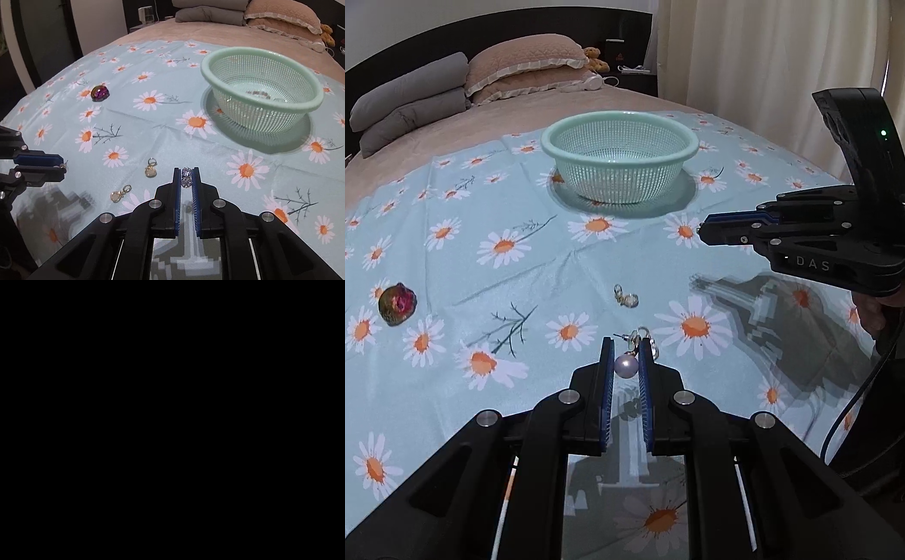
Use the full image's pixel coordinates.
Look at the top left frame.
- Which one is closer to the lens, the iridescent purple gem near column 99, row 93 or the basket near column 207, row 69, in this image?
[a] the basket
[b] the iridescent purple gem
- [a]
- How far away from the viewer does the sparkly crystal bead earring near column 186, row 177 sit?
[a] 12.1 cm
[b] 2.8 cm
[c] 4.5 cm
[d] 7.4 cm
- [a]
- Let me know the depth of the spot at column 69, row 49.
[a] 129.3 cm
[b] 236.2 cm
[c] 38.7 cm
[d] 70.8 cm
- [a]
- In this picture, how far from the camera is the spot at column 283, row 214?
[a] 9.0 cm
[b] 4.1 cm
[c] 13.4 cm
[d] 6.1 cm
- [c]
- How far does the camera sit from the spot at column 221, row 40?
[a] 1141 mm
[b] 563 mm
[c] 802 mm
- [b]
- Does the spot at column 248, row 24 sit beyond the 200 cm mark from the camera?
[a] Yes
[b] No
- [b]
